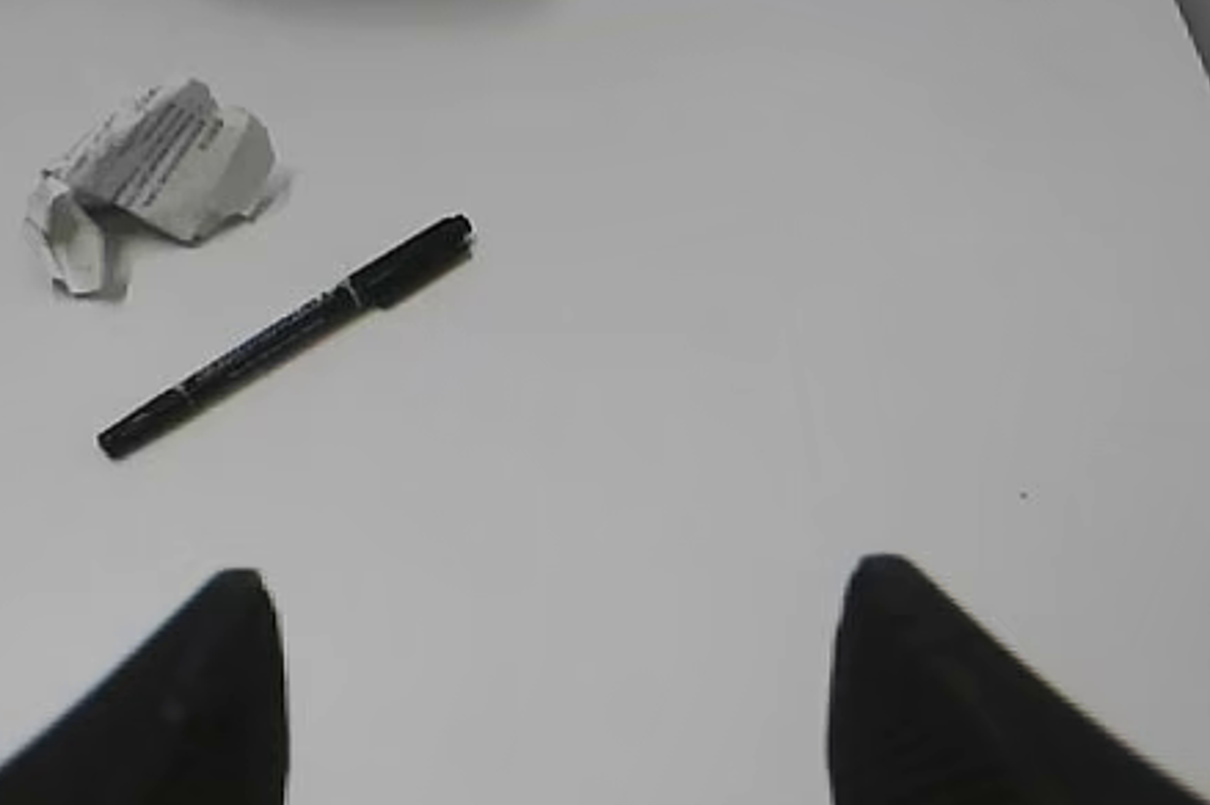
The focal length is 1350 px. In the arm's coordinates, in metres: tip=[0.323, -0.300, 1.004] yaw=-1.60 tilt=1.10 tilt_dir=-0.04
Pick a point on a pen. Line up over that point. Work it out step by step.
Pen: pixel (288, 337)
Going straight down, the gripper lands: below the image
Error right in the image: about -0.077 m
Error up in the image: about 0.221 m
Image right, in the arm's axes = (cos(yaw), sin(yaw)) = (cos(-1.60), sin(-1.60)) = (-0.029, -1.000)
Image up, in the arm's axes = (-sin(yaw), cos(yaw)) = (1.000, -0.029)
Move = error right * image right + error up * image up = -0.077 * (-0.029, -1.000) + 0.221 * (1.000, -0.029) = (0.223, 0.071) m
Target = tip + move = (0.323, -0.300) + (0.223, 0.071) = (0.546, -0.229) m
Distance to move = sqrt(0.223^2 + 0.071^2) = 0.234 m
Lined up before moving (within 0.02 m)? 0.234 >= 0.02, so no
